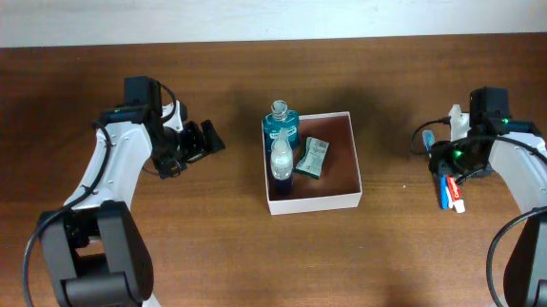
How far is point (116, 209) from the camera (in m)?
0.466
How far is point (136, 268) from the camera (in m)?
0.482
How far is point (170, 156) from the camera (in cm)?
77.1
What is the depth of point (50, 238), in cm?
46.1
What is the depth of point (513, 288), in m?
0.504
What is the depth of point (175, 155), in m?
0.778
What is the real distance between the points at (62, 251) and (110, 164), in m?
0.120
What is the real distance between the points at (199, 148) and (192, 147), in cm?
1.5
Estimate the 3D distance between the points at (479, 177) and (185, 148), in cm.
56.1
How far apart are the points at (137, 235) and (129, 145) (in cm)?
13.8
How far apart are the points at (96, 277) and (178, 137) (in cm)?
34.6
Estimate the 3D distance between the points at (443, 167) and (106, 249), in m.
0.594
